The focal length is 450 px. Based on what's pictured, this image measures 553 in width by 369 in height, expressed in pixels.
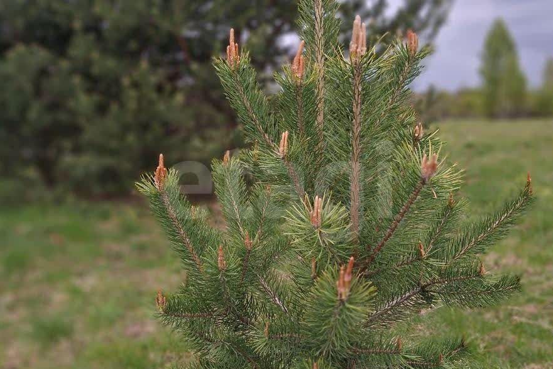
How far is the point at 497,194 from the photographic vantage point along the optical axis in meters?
4.03

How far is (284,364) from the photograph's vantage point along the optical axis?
1970mm

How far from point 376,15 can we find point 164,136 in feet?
17.1

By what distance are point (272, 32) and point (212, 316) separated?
14.0ft

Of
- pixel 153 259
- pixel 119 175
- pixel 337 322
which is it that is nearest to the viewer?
pixel 337 322

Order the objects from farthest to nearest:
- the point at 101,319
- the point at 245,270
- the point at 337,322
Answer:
the point at 101,319, the point at 245,270, the point at 337,322

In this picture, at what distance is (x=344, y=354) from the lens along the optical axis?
1.72m

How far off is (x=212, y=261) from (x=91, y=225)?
8515 millimetres

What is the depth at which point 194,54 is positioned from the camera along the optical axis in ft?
27.8

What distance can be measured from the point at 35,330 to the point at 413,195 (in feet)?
20.2

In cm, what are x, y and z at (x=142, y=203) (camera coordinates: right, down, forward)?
(-316, 45, 1056)

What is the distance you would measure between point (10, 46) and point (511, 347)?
39.6 ft

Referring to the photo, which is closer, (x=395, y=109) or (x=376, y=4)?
(x=395, y=109)

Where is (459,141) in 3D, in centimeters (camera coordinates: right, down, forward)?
(219, -52, 535)

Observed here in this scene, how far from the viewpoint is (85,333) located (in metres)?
5.92

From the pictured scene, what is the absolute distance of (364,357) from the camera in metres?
1.84

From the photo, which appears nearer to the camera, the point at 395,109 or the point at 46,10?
the point at 395,109

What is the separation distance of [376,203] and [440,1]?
6.56 meters

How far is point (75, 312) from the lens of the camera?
253 inches

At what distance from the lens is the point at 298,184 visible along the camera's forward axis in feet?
5.94

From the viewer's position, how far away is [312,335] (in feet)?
5.59

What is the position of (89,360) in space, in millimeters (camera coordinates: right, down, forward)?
(-2071, 1950, 4947)

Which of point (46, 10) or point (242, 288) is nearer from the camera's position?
point (242, 288)
